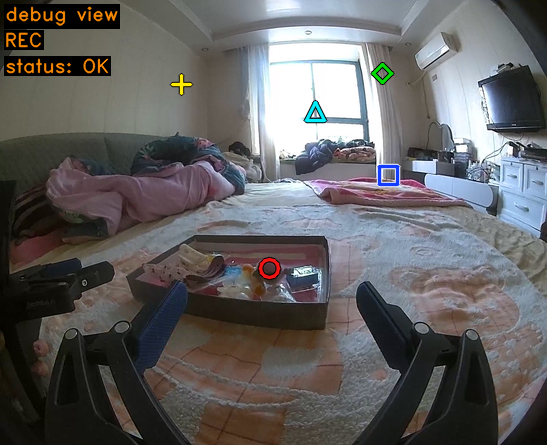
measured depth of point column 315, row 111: 3.1 metres
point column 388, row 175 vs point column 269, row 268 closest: point column 269, row 268
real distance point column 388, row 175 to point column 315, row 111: 1.6 metres
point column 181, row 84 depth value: 2.1 metres
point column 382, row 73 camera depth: 2.1 metres
